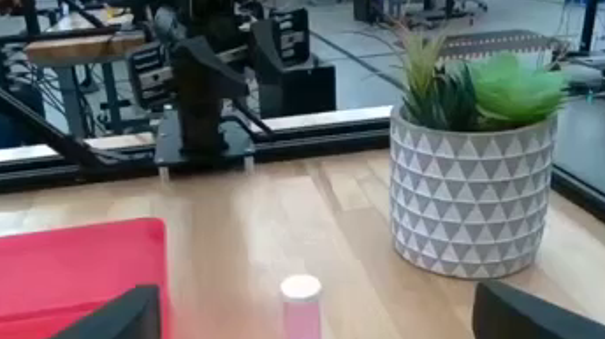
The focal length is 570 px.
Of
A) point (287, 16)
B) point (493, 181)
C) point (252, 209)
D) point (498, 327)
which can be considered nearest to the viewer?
point (498, 327)

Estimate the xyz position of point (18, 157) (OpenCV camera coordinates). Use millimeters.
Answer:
(-407, -18, 792)

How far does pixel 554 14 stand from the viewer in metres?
5.003

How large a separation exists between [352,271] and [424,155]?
0.391ft

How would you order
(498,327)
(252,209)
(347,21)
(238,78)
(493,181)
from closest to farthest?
1. (498,327)
2. (493,181)
3. (238,78)
4. (252,209)
5. (347,21)

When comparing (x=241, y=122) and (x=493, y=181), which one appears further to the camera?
(x=241, y=122)

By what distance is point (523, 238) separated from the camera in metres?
0.470

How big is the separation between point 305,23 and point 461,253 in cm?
27.0

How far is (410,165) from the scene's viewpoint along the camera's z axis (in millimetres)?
471

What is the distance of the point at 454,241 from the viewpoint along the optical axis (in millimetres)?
466

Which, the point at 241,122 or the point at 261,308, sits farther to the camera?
the point at 241,122

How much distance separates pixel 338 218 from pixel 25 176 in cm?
40.7

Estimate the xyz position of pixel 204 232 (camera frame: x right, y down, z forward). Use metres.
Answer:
(-0.101, 0.066, 0.580)

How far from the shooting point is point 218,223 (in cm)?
59.7

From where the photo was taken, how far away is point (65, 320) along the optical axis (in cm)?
33.4

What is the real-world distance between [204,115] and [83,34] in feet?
5.397

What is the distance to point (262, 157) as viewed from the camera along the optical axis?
0.767m

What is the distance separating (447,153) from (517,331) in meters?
0.363

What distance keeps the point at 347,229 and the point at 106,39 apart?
5.782 ft

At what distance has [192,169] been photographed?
2.441 ft

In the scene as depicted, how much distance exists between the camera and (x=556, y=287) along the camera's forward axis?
1.507 ft

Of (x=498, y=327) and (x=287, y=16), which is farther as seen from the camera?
(x=287, y=16)

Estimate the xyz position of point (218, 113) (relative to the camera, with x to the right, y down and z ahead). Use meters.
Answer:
(-0.108, -0.071, 0.730)
